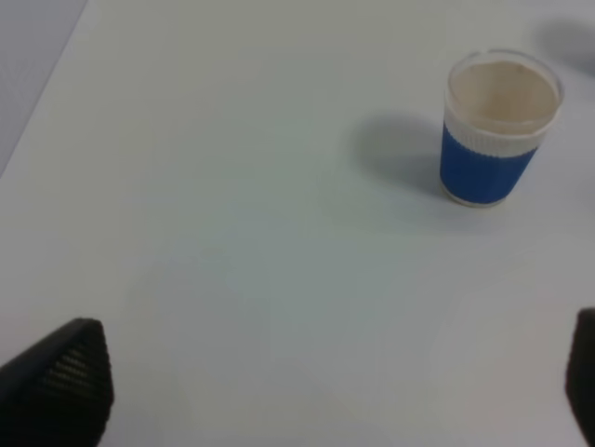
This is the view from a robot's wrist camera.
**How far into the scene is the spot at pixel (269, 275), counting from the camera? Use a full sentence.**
The spot at pixel (269, 275) lies at roughly 40.1 cm from the camera.

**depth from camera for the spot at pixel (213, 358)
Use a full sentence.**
From where the picture was taken, the spot at pixel (213, 358) is about 36.2 cm away.

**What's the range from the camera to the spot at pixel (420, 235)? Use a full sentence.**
The spot at pixel (420, 235) appears at a camera distance of 41.7 cm.

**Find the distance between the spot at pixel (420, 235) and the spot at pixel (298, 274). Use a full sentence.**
The actual distance between the spot at pixel (420, 235) and the spot at pixel (298, 274) is close to 9.5 cm.

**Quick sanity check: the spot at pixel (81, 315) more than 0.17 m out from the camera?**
Yes.

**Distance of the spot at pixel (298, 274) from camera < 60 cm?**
Yes.

